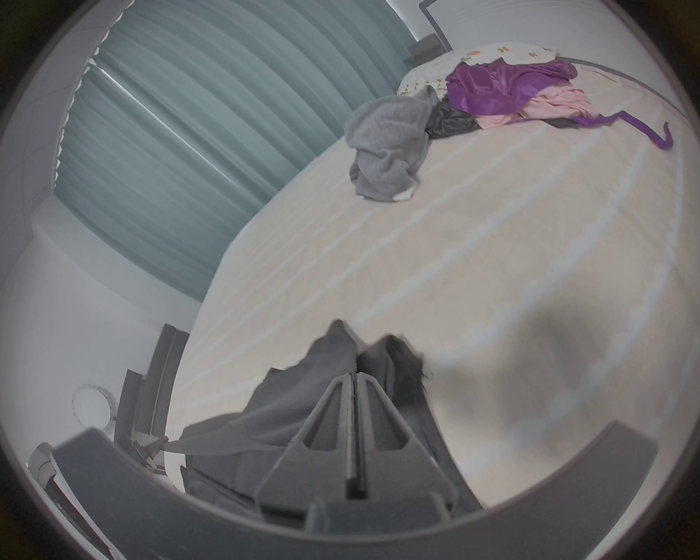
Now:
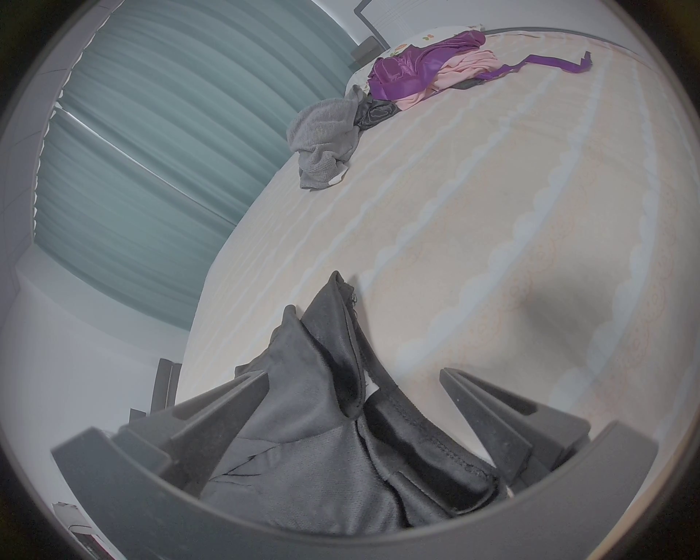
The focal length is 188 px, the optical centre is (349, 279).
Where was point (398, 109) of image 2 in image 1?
[478, 127]
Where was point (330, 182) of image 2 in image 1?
[396, 197]
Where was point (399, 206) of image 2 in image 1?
[497, 271]
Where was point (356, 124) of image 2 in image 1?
[426, 130]
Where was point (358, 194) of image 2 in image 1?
[438, 230]
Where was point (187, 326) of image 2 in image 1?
[199, 298]
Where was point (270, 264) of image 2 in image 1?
[308, 278]
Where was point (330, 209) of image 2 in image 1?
[397, 236]
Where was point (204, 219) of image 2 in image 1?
[230, 194]
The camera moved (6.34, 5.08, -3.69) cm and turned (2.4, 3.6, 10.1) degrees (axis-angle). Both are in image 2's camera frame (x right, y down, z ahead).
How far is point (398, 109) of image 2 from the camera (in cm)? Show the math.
Match in image 1: (478, 127)
Lens distortion: too large to triangulate
Depth ~ 29.6 cm
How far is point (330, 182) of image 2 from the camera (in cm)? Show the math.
Match in image 1: (396, 197)
Lens distortion: too large to triangulate
Depth ~ 30.1 cm
